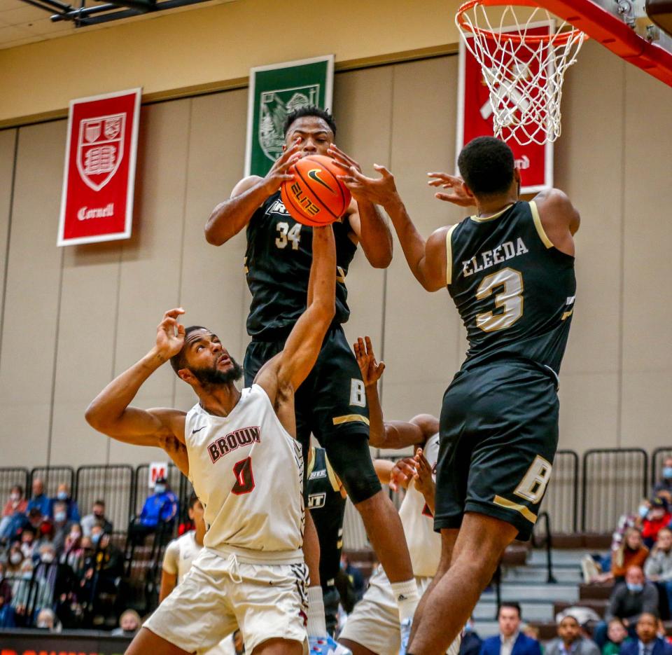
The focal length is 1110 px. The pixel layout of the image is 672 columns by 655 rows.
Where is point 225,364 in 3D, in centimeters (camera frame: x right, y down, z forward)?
(-58, 20, 584)

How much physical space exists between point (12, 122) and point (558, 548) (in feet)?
45.9

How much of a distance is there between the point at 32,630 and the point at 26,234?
1090 centimetres

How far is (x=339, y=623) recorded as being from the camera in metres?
11.1

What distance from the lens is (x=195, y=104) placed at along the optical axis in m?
20.6

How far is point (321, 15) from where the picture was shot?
19156 mm

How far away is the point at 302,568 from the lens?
5520 millimetres

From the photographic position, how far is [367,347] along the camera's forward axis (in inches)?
269

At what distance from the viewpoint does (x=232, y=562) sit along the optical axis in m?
5.43

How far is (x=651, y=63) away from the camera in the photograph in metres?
6.37

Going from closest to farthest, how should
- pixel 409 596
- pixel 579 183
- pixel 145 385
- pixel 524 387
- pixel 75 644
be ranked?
1. pixel 524 387
2. pixel 409 596
3. pixel 75 644
4. pixel 579 183
5. pixel 145 385

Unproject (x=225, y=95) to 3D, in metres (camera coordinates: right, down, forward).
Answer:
(-2.03, -4.26, 20.36)

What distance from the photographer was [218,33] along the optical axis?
793 inches

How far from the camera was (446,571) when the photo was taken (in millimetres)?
4855

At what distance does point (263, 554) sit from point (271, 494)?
30 cm

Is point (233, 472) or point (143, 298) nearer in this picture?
point (233, 472)

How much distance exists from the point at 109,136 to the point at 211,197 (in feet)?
8.12

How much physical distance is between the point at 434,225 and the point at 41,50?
9.42 meters

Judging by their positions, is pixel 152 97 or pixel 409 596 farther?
pixel 152 97

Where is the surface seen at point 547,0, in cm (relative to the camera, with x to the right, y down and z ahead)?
(111, -172, 582)

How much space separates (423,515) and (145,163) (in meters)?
14.7

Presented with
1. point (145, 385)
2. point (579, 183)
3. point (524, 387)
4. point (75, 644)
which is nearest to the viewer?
point (524, 387)

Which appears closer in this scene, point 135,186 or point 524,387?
point 524,387
